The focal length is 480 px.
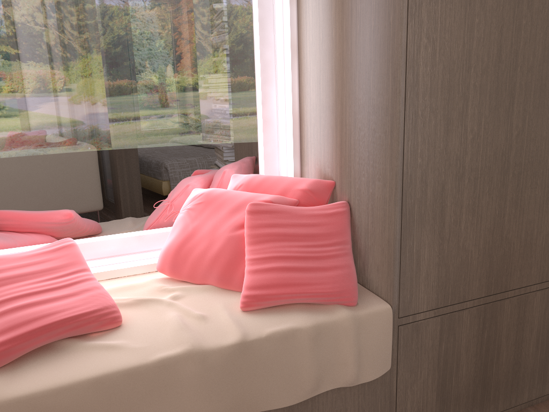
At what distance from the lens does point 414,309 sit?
1414mm

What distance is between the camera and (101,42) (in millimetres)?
1598

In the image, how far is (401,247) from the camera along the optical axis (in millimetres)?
1348

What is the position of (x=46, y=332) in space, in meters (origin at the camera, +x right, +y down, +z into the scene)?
(-0.55, 0.31, 1.15)

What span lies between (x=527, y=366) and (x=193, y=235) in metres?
1.26

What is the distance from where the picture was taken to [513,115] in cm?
141

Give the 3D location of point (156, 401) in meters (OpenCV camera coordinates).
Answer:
(-0.28, 0.47, 1.14)

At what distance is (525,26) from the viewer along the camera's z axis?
1358 mm

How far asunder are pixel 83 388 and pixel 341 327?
0.66 metres

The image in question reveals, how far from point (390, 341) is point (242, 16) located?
4.08ft

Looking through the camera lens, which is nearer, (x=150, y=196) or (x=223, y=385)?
(x=223, y=385)

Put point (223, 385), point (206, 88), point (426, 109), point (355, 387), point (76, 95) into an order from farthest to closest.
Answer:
point (206, 88), point (76, 95), point (355, 387), point (426, 109), point (223, 385)

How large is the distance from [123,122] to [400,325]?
1.14 meters

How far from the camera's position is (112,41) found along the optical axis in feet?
5.28

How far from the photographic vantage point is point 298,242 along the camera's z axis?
143 centimetres

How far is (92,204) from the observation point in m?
1.69

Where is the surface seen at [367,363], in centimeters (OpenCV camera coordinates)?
(27, 45, 136)

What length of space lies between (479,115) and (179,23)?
1.05 meters

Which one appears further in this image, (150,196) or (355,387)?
(150,196)

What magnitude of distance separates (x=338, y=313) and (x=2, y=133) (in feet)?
3.96

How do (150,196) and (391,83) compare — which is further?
(150,196)

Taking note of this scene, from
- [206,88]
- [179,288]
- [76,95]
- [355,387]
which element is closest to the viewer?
[355,387]

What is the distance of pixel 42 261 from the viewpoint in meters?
1.36
